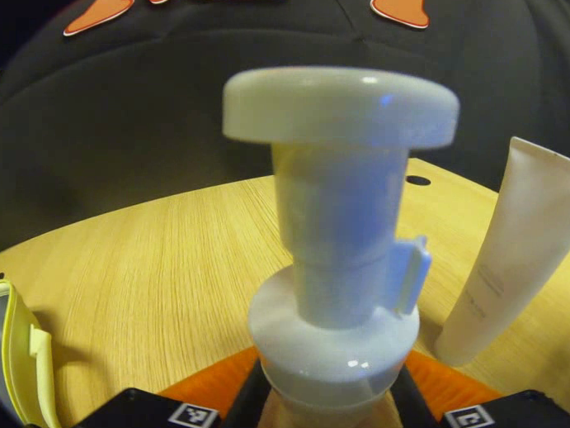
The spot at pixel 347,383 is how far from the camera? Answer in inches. 2.4
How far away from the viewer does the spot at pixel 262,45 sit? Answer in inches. 14.4
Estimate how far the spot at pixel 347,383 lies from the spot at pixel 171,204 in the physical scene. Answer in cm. 44.8
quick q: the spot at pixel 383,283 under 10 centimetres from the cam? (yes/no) yes
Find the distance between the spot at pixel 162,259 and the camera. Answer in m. 0.296
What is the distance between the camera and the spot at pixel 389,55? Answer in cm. 41.0
